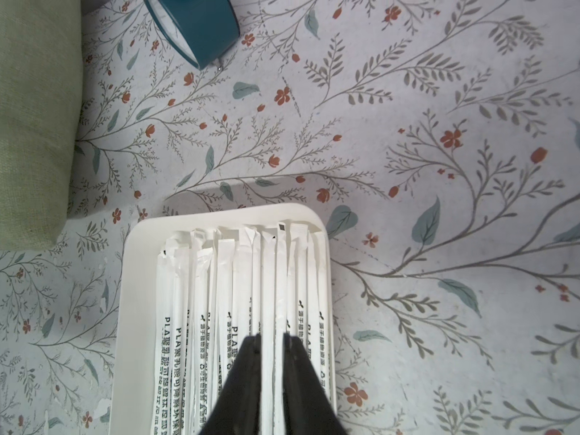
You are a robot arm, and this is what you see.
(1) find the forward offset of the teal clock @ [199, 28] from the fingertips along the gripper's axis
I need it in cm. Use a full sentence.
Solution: Ignoring sideways offset, the teal clock @ [199, 28] is ahead of the fingertips along the gripper's pointing direction by 20.2 centimetres.
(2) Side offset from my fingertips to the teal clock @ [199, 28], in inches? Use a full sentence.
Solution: Measured left/right from the fingertips, the teal clock @ [199, 28] sits 2.6 inches left.
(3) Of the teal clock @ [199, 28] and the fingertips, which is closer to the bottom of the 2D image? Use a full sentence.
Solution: The fingertips are nearer the bottom of the 2D image than the teal clock @ [199, 28].
